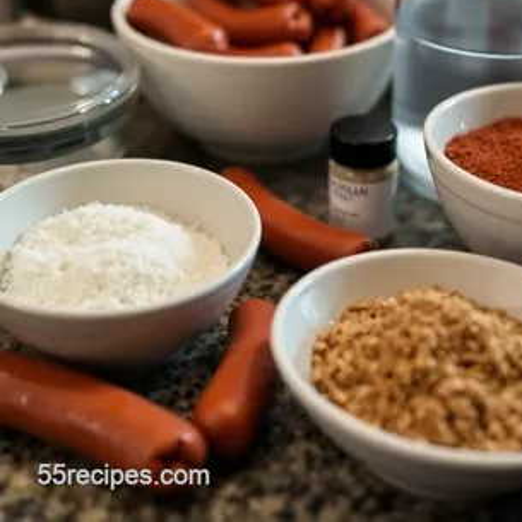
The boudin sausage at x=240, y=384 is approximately 25 millimetres in width.
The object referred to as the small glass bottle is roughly 56 millimetres long.
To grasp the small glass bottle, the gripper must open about 32 millimetres.
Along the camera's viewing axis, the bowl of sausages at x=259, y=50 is 910 millimetres out.
